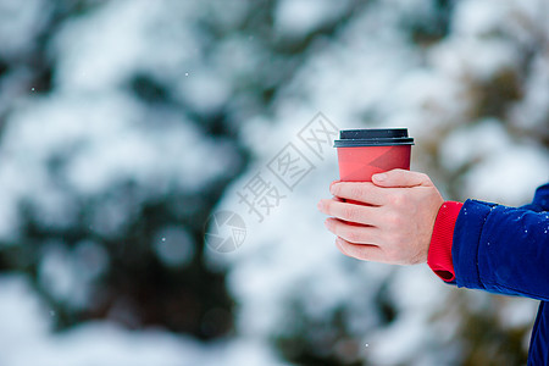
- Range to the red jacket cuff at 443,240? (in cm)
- The distance between the lens and the red jacket cuff at 443,240 is 73.3 cm.
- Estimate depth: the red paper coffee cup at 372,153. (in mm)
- Along the camera's viewing axis, the red paper coffee cup at 372,153 is 778 mm out.
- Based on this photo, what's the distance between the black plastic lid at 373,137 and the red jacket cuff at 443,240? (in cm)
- distance from the black plastic lid at 373,137 to the red jacket cuff at 443,240 is roughly 14.5 cm
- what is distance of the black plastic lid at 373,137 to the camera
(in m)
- The camera sees the black plastic lid at 373,137 at a depth of 0.788 m.
